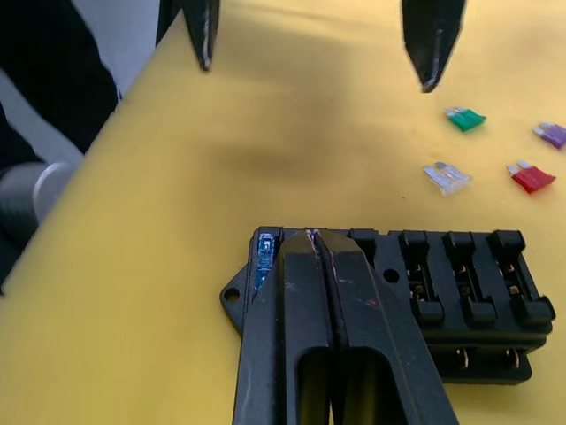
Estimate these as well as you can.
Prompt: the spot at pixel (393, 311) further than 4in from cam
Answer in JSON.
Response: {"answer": false}

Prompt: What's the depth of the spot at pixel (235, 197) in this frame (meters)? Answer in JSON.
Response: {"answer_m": 0.157}

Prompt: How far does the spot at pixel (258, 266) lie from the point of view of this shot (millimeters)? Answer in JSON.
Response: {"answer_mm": 114}

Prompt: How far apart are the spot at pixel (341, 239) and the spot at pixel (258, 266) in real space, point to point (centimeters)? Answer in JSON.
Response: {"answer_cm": 3.4}

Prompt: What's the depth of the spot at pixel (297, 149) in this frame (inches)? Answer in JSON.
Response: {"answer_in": 7.1}

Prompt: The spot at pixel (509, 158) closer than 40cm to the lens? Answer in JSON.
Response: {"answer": true}

